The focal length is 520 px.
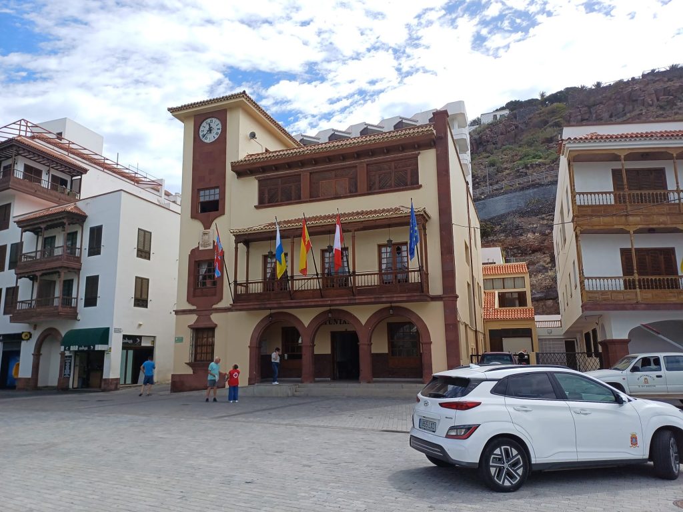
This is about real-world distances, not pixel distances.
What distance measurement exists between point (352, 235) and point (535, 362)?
50.3 ft

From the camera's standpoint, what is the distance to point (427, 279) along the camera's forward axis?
22.2 metres

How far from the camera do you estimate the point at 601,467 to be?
296 inches

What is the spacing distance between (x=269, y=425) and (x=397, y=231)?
40.1 ft

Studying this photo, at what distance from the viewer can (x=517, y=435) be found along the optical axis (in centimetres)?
680

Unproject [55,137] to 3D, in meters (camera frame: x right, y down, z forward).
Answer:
(-22.83, -9.49, 41.62)

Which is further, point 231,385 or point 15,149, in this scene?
point 15,149

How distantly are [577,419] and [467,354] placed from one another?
18.3 metres

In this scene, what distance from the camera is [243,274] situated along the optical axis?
25.8m

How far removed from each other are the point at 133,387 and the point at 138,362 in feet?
5.84

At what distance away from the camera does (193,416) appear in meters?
15.9

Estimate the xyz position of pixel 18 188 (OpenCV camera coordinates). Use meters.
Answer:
(-21.49, -4.50, 34.72)

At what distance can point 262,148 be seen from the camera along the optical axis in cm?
2941

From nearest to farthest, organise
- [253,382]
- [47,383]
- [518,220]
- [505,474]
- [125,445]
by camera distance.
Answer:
[505,474], [125,445], [253,382], [47,383], [518,220]

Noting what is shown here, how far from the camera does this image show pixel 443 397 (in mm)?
7359

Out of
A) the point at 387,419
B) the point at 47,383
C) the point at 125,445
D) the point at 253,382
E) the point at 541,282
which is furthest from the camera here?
the point at 541,282

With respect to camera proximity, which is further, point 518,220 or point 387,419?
point 518,220

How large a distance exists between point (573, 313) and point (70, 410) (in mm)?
22400

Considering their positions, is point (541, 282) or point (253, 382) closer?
point (253, 382)

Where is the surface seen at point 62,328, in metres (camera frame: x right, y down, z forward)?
(-17.07, 4.43, 31.94)

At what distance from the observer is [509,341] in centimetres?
3619

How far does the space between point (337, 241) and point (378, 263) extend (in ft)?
9.88

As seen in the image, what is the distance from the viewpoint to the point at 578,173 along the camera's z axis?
23.2m
